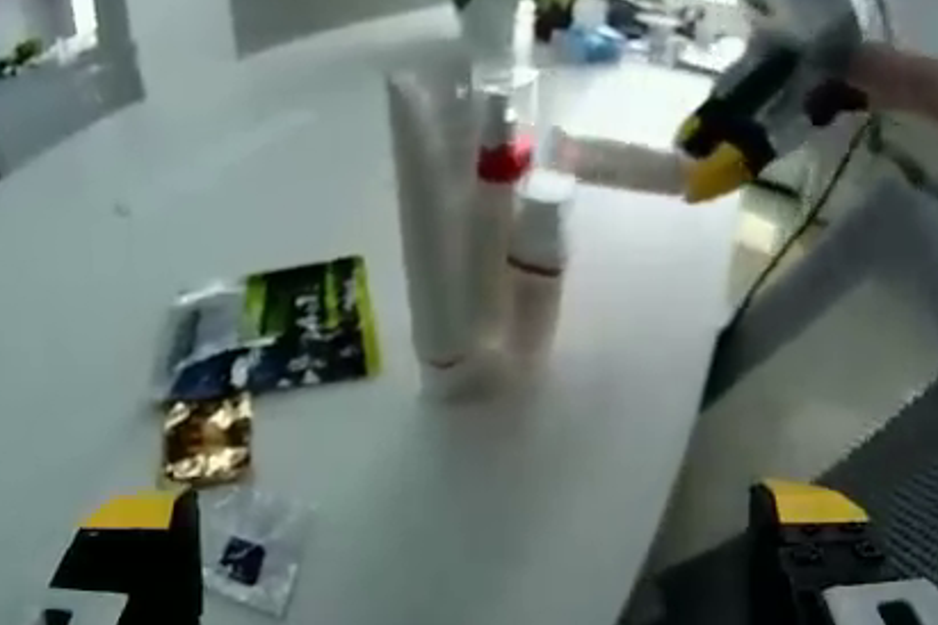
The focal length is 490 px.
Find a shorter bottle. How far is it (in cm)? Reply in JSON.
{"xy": [539, 224], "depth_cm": 22.0}
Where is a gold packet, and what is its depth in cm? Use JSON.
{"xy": [206, 432], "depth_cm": 25.0}
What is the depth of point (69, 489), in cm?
20.8
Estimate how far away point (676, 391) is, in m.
0.269
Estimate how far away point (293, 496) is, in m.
0.224
